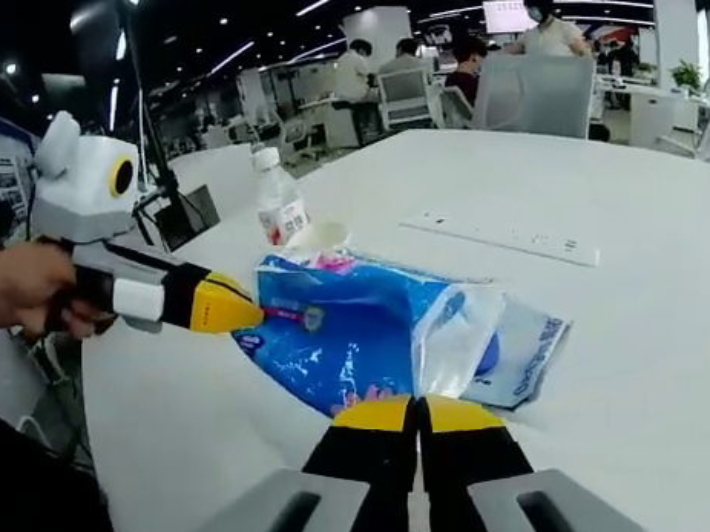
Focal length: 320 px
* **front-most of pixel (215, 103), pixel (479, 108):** pixel (479, 108)
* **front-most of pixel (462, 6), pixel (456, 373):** pixel (456, 373)
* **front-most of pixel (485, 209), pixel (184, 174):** pixel (485, 209)
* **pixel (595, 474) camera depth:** 14 cm
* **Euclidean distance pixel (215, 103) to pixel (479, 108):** 552 cm
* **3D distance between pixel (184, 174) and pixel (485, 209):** 219 cm
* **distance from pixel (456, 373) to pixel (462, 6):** 611 cm
